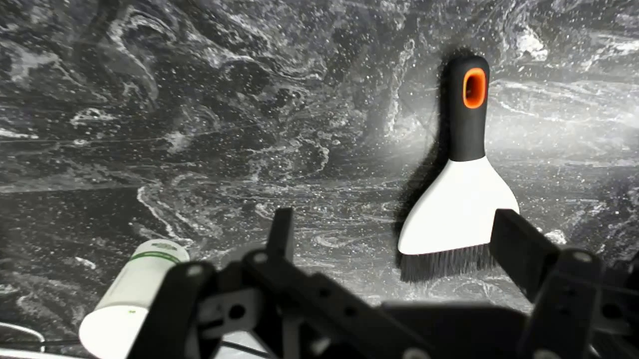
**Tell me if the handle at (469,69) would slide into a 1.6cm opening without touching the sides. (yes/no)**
no

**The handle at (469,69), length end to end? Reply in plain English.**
10.7cm.

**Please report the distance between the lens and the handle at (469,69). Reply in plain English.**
It's roughly 33.5cm from the lens.

